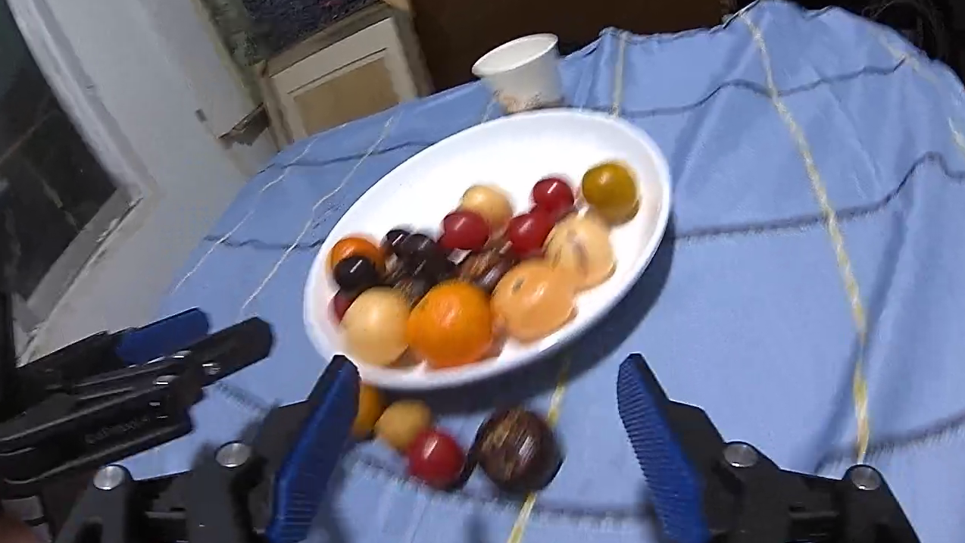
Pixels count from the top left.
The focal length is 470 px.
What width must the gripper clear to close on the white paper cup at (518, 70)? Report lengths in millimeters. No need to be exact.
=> 62
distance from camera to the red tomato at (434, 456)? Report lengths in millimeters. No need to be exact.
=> 191
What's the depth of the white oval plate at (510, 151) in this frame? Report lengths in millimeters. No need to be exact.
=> 383
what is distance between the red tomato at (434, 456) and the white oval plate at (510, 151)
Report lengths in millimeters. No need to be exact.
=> 260
